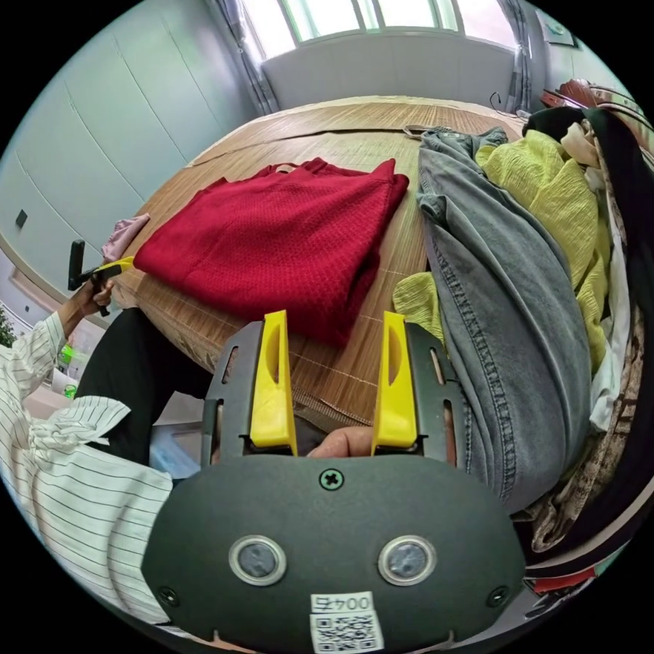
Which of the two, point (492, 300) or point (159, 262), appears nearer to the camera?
point (492, 300)

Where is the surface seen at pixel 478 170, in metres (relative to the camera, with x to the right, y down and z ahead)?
(0.203, -0.210, 0.182)

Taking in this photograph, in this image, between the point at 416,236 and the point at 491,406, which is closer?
the point at 491,406

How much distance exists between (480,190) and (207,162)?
1284 millimetres

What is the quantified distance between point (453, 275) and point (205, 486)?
0.813 ft

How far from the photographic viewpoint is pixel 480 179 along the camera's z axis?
0.18 meters

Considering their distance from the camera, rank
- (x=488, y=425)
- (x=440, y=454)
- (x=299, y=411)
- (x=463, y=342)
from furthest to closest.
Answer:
(x=299, y=411) > (x=463, y=342) > (x=488, y=425) > (x=440, y=454)

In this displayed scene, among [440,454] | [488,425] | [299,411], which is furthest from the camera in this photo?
[299,411]

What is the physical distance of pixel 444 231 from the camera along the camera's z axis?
198 mm

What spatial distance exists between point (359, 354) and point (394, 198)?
0.895ft

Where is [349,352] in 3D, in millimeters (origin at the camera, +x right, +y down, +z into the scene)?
(25, 28, 227)

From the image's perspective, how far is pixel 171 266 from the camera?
0.33 m

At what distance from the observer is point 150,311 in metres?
0.37

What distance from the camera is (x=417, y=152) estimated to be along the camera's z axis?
0.39 metres

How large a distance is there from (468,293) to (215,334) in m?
0.33

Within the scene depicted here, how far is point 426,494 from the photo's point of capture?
0.04 m

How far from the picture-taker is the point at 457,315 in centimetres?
18.1

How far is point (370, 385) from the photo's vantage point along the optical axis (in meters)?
0.20

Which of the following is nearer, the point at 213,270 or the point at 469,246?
the point at 469,246

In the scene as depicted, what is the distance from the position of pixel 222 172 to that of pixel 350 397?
0.91 m

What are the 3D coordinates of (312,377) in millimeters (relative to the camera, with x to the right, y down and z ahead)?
(-16, 55, 226)

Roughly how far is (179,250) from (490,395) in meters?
0.54

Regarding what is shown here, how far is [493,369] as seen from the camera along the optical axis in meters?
0.14
